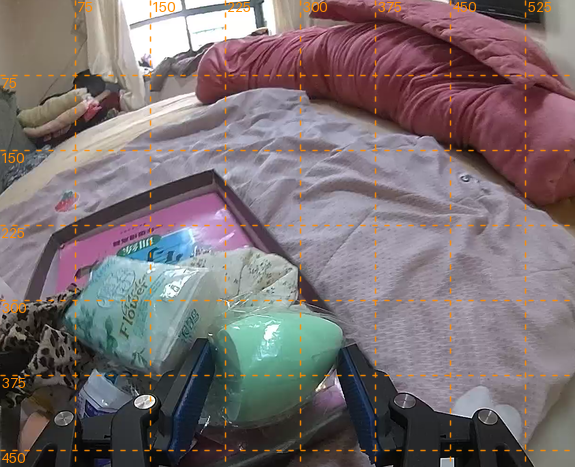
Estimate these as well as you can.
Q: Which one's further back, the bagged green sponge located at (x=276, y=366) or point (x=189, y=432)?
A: the bagged green sponge located at (x=276, y=366)
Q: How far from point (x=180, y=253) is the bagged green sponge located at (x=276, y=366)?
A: ~191 millimetres
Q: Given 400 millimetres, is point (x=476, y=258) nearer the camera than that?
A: yes
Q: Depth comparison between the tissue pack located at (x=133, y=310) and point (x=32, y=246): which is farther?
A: point (x=32, y=246)
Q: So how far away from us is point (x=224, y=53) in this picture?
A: ~935 millimetres
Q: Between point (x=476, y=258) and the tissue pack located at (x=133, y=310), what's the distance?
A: ~235 millimetres
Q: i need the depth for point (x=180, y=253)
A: ~253 millimetres
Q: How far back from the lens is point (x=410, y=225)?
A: ~239 millimetres
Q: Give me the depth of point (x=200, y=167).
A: ~405 millimetres
